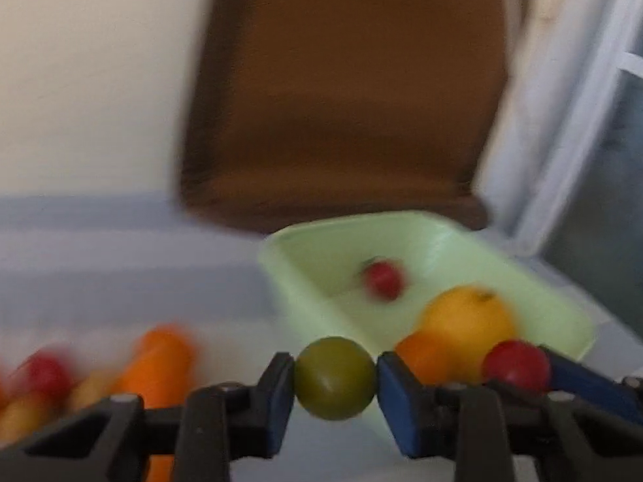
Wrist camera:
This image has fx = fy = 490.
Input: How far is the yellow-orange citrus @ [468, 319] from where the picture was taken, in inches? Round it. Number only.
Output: 10
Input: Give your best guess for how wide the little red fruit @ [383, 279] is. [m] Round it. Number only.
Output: 0.03
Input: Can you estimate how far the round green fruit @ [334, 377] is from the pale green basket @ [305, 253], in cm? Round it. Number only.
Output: 17
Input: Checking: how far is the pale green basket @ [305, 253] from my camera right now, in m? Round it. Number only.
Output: 0.31
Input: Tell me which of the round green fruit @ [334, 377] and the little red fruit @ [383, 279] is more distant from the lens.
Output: little red fruit
